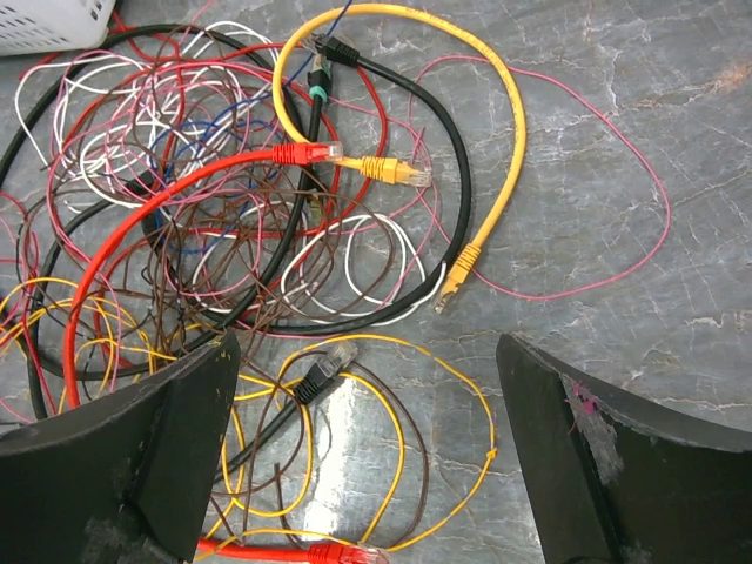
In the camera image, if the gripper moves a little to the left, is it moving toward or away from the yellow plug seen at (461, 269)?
Away from.
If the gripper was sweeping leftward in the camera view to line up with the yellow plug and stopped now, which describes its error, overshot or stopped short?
Overshot.
